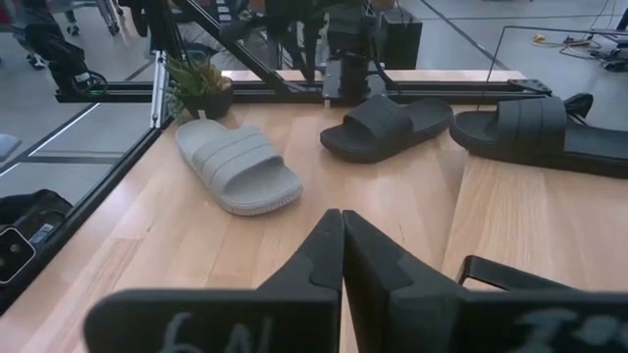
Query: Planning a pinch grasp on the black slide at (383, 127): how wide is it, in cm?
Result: It's about 9.6 cm across.
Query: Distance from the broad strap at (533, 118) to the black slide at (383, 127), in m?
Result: Just about 0.186 m.
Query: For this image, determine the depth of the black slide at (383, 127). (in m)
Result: It's about 0.470 m away.
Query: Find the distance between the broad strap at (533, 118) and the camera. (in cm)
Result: Roughly 38.2 cm.
